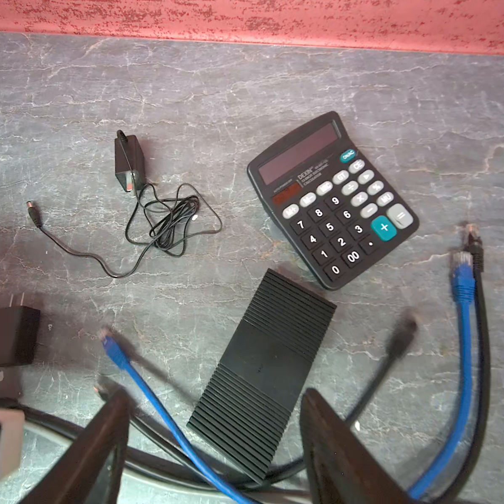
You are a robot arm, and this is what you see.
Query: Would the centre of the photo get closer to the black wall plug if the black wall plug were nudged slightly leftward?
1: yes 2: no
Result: 2
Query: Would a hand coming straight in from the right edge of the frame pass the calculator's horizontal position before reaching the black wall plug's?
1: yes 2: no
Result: 1
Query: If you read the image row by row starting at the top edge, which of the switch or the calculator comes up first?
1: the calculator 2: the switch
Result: 1
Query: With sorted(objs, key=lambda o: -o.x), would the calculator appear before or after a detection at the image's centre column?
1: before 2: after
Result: 1
